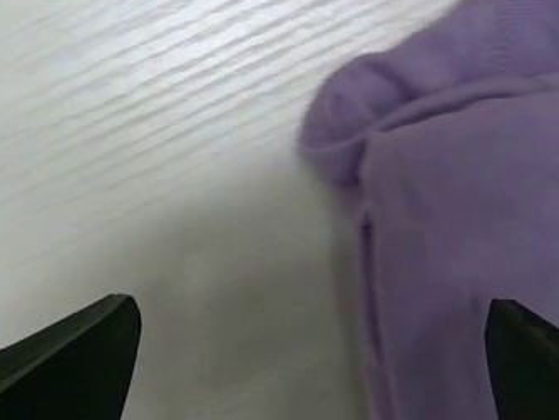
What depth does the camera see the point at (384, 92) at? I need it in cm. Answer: 17.7
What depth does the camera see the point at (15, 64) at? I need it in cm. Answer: 18.0
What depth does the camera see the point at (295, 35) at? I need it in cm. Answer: 17.7
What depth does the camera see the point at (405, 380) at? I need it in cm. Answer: 17.6
